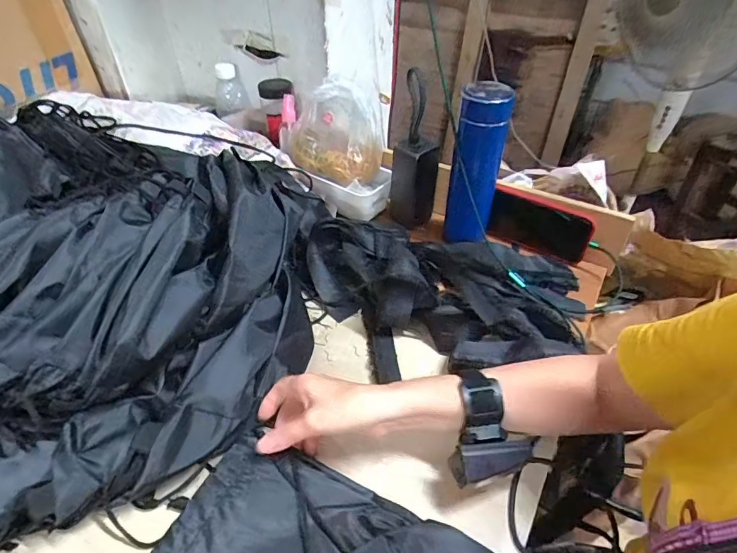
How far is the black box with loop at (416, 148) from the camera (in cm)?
65.2
